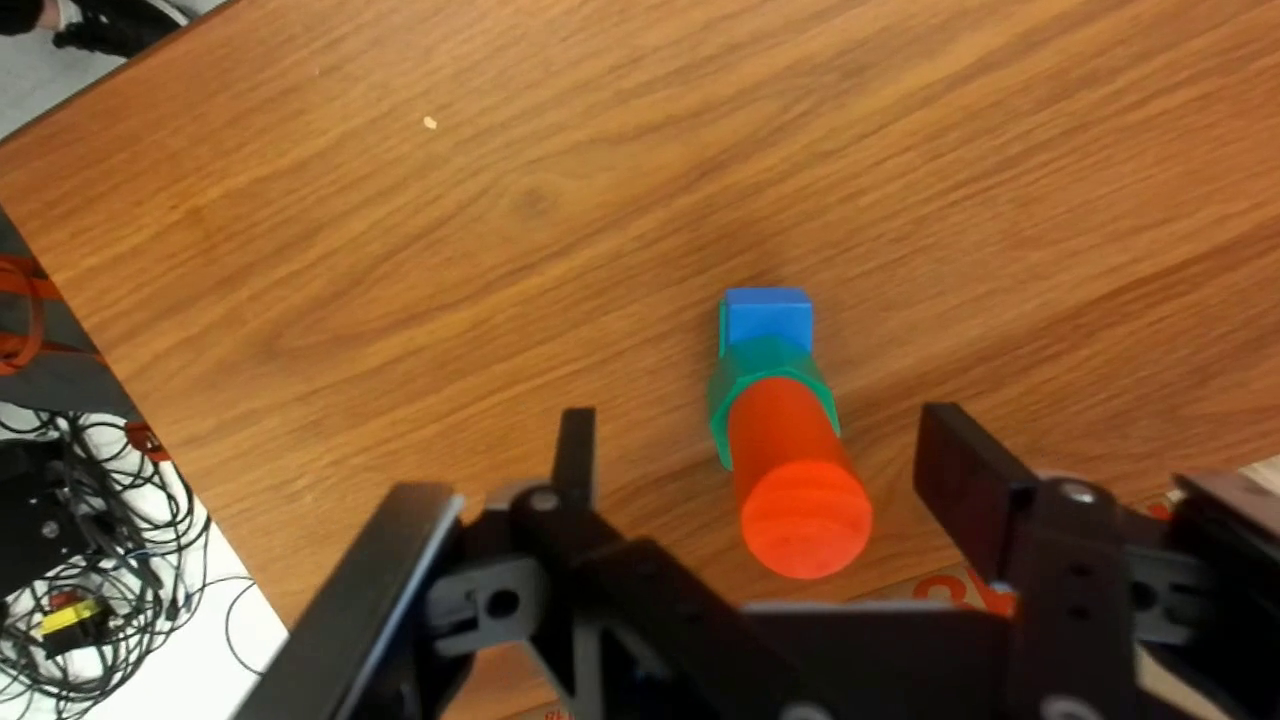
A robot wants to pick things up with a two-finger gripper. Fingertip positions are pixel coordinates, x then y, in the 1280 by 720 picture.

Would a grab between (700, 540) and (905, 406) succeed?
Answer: Yes

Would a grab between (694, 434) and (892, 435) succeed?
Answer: Yes

